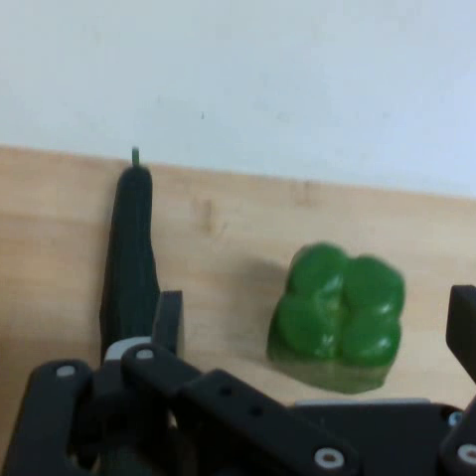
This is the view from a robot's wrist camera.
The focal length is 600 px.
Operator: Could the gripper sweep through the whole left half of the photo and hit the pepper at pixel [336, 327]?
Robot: no
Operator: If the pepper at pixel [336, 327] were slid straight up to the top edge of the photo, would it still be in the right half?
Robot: yes
